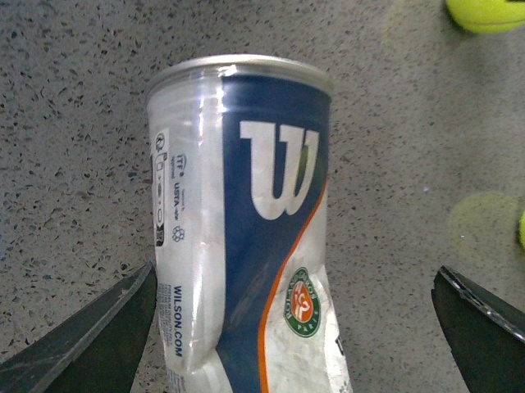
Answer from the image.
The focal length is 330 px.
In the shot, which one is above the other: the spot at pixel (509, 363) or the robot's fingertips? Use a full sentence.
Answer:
The robot's fingertips appear above the spot at pixel (509, 363) in the shot.
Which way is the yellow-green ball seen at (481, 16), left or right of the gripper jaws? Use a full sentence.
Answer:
In the photo, the yellow-green ball seen at (481, 16) is found to the right of the gripper.
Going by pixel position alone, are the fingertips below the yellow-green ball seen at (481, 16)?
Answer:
Yes.
